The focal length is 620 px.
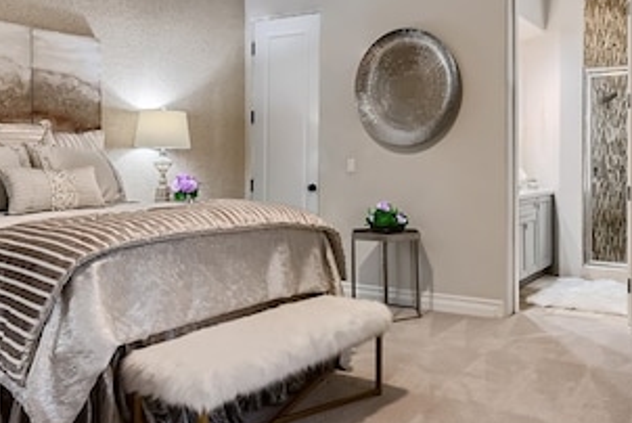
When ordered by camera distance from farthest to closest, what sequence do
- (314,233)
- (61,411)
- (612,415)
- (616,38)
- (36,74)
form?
(616,38) > (36,74) > (314,233) > (612,415) > (61,411)

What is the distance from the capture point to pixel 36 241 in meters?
2.27

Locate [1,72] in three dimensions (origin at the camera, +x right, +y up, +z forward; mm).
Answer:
(-1843, 841, 3844)

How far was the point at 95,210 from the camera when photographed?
3.28m

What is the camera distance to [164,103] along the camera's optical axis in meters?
4.93

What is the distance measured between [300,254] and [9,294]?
1288 millimetres

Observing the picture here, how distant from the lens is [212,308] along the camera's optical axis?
2.61 m

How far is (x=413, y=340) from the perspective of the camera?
3804 millimetres

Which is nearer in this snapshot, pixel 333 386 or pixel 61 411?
pixel 61 411

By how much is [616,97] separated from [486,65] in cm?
209

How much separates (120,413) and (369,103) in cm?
302

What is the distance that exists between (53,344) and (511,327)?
2.84m

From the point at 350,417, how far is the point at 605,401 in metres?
1.16

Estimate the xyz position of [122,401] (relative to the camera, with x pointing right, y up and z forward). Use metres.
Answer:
(-0.67, -0.66, 2.35)

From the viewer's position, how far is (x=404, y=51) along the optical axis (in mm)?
4500

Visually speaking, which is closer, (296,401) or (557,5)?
(296,401)

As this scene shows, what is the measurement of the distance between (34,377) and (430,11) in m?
3.48

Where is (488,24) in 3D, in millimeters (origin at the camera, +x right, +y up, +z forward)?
(1212, 1309, 4152)

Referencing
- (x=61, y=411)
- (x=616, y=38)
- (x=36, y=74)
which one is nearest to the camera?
(x=61, y=411)

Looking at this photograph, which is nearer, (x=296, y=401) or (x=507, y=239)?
(x=296, y=401)

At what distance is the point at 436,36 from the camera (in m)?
4.36

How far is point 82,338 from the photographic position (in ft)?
6.96

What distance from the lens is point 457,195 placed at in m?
4.39
